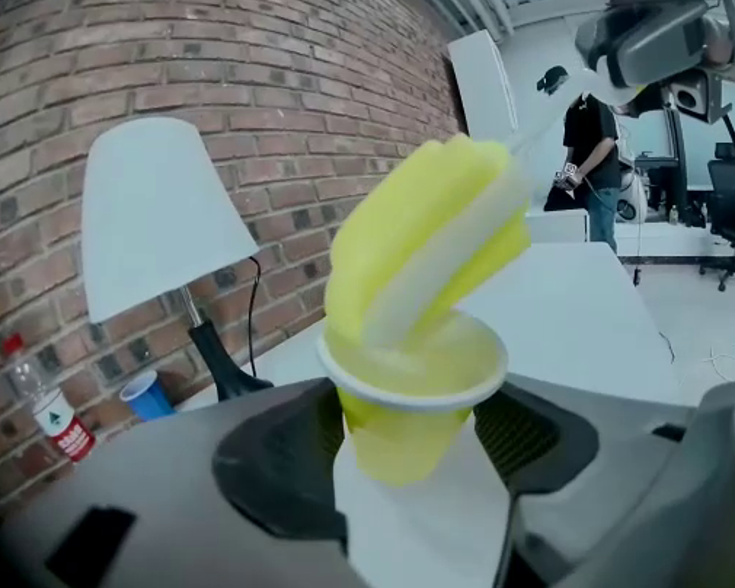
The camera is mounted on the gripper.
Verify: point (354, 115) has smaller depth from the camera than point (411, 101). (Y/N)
Y.
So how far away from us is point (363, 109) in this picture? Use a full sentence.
The distance between the lens and point (363, 109) is 54.7cm.
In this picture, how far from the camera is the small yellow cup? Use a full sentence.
From the viewpoint of this photo, the small yellow cup is 5.8cm away.
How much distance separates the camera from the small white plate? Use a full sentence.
I can't tell, because I don't see any small white plate.
